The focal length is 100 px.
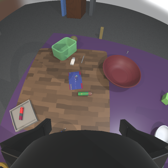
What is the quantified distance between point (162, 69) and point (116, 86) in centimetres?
34.7

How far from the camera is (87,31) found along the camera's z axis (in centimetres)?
193.9

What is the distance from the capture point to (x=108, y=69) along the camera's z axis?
43.7cm

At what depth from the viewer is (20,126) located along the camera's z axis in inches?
12.33

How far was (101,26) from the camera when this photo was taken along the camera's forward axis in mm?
2091

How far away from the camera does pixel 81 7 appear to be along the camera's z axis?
2.02 metres

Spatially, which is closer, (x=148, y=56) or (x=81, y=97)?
(x=81, y=97)

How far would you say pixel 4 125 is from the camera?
30.8 centimetres

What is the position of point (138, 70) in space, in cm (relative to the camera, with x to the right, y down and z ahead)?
(24.1, -5.8, 40.2)

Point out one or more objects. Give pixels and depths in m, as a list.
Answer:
- bin (62, 47): 0.520 m
- tray (27, 116): 0.335 m
- bowl (121, 71): 0.446 m
- plug (72, 61): 0.465 m
- card (75, 80): 0.420 m
- battery (84, 93): 0.378 m

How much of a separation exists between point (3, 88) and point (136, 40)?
2.68 metres

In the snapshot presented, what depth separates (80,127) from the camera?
1.075ft

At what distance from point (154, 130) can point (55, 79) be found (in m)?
0.47

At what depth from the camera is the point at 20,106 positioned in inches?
13.88

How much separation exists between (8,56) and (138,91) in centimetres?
215.0

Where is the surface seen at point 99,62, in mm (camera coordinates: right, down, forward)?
(72, -103, 475)
